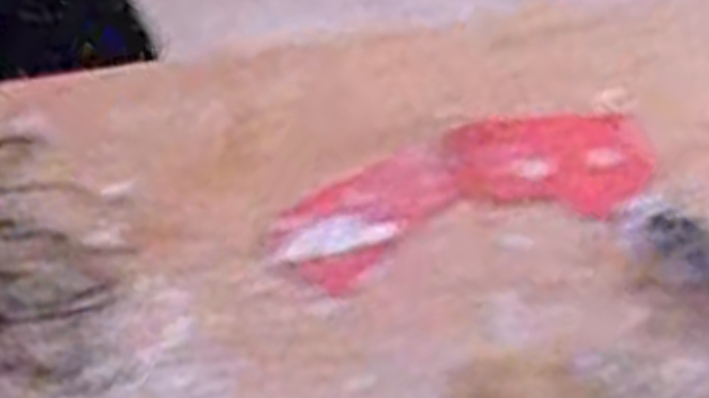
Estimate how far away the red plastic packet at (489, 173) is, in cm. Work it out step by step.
Endpoints: (273, 249), (646, 141)
Real size: about 19.6 cm
Apparent size = sqrt((646 - 273)^2 + (249 - 141)^2) = 388 px
Focal length: about 1510 px
Depth = focal length * real size / apparent size = 1510 * 19.6 / 388 = 76.3 cm
